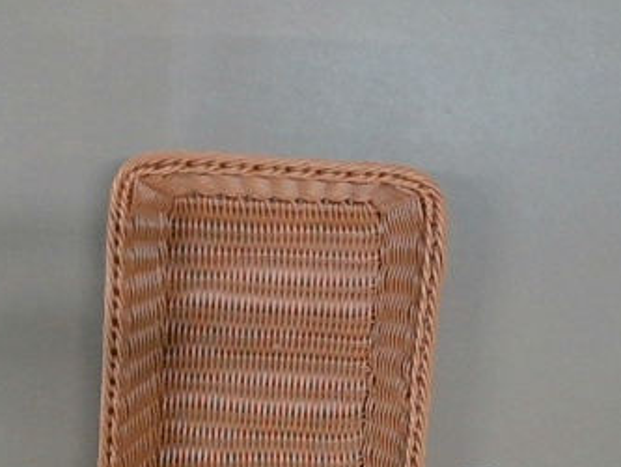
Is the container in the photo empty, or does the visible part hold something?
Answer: The visible part of the container is empty.
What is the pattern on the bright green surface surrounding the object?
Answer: The surface is plain grey, not green.
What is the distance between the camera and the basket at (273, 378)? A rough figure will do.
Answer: 597 mm.
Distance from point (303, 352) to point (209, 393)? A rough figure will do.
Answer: 84 mm.
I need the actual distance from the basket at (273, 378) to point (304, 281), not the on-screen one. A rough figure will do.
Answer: 85 mm.
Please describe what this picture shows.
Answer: The picture shows part of a rectangular, reddish-brown woven basket with a braided rim, resting on a plain grey surface.
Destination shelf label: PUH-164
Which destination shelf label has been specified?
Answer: The specified destination shelf label is PUH-164.
